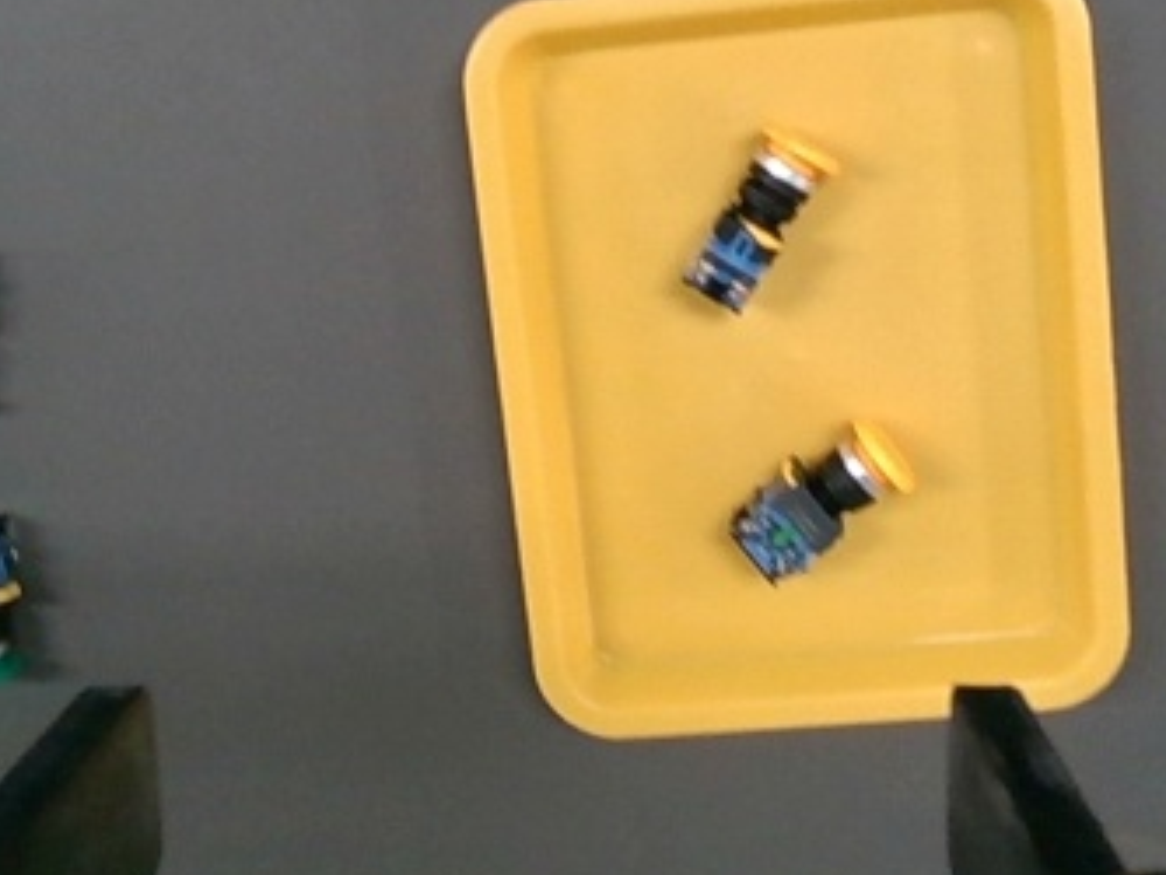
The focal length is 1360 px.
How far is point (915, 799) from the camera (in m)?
0.64
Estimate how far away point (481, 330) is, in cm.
63.0
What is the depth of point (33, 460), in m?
0.66
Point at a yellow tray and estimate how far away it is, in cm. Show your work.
Location: (936, 295)
Endpoints: (501, 380), (1107, 319)
Size in the image = √((1107 − 501)² + (380 − 319)²) = 609 px
True size ≈ 26.5 cm
Depth = focal length × true size / size in the image = 1360 × 26.5 / 609 = 59.2 cm
